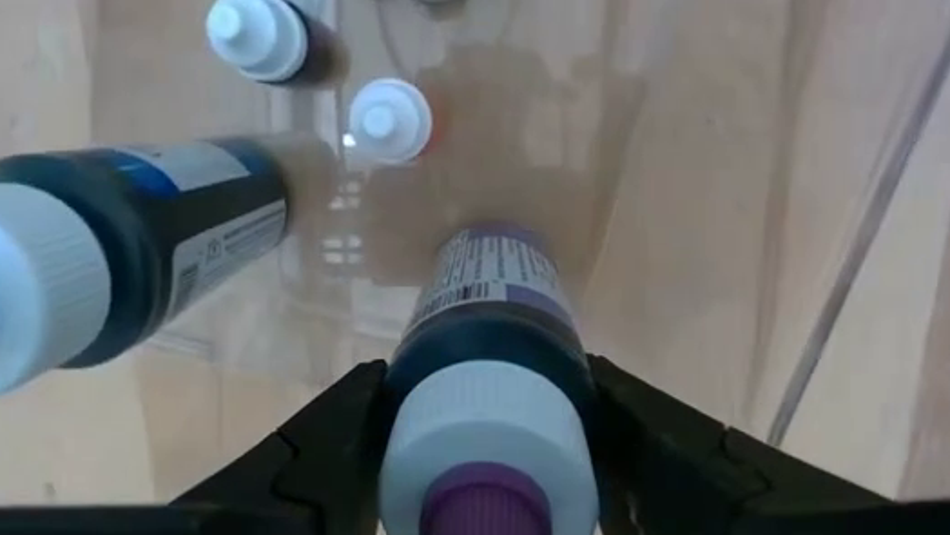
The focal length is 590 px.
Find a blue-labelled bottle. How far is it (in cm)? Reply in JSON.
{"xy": [19, 272], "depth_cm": 7.5}
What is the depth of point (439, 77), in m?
0.156
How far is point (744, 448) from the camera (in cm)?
6.8
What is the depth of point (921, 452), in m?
0.178
